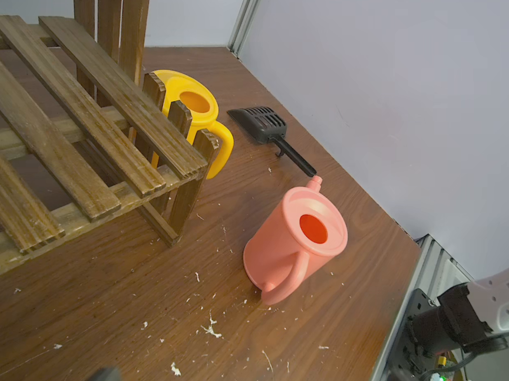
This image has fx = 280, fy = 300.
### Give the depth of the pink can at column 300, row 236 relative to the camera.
31.9 centimetres

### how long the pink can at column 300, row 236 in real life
15.2 centimetres

